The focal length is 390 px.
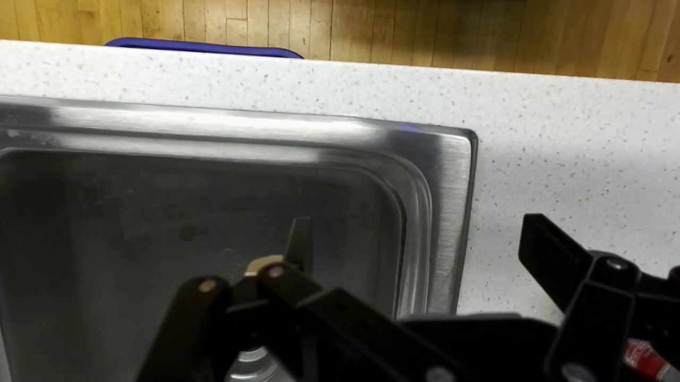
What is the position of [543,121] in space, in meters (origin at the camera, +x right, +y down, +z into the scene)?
(0.154, -0.054, 0.300)

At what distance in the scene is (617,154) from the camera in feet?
1.02

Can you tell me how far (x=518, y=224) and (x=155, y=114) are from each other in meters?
0.30

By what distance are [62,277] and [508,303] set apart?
1.507 feet

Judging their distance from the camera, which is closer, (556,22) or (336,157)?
(336,157)

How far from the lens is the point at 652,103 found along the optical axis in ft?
1.00

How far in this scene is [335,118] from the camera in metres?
0.29

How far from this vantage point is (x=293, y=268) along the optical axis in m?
0.12

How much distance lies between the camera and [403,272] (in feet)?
1.08

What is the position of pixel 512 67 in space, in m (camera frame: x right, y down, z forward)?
(0.505, -0.371, 1.163)

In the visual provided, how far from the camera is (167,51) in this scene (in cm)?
28.6

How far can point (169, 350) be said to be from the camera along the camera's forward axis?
8.6cm

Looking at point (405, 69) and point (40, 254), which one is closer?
point (405, 69)

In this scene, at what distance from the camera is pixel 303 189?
0.44m

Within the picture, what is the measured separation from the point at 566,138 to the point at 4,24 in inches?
59.93

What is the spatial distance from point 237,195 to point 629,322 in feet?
1.34

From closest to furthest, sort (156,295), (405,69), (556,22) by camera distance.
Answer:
(405,69)
(156,295)
(556,22)
